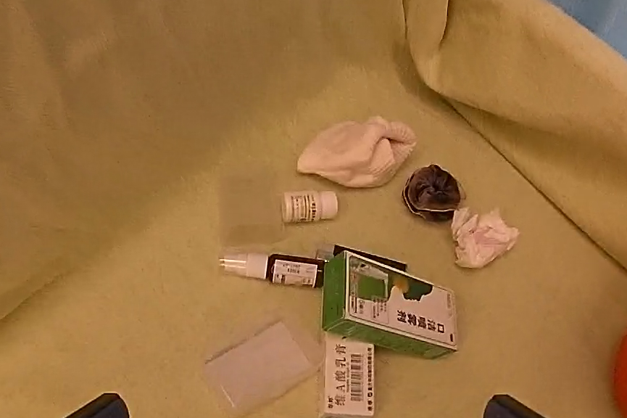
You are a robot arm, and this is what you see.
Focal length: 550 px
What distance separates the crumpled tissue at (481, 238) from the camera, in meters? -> 0.47 m
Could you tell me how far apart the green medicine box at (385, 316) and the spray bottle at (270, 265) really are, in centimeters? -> 11 cm
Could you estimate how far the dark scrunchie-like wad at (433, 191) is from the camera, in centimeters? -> 48 cm
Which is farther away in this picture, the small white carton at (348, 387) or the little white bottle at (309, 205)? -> The little white bottle
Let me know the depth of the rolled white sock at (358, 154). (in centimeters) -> 47 cm
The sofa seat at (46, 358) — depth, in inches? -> 16 in
